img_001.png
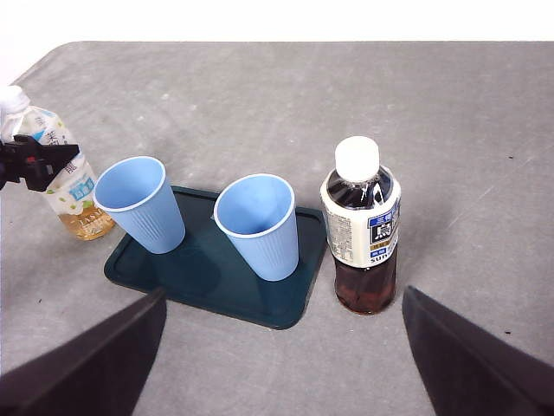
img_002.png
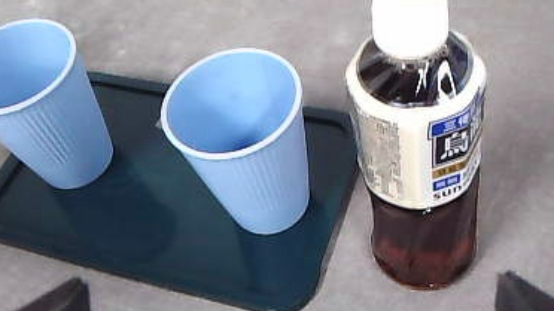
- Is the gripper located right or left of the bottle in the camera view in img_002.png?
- Left.
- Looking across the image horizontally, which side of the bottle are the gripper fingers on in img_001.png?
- Left.
